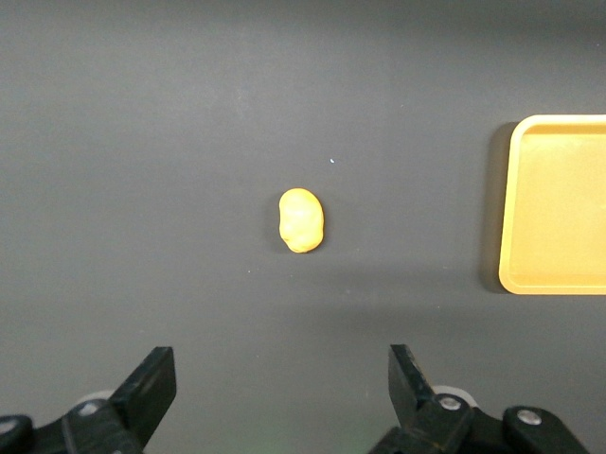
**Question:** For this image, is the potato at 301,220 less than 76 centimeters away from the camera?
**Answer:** yep

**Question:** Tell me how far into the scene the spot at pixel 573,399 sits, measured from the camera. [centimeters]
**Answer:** 60.8 centimeters

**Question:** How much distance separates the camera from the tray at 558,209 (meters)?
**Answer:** 0.553 meters

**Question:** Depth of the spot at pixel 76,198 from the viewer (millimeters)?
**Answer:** 564 millimeters

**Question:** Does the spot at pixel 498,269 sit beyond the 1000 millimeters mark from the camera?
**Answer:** nope

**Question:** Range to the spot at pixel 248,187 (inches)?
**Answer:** 22.0 inches

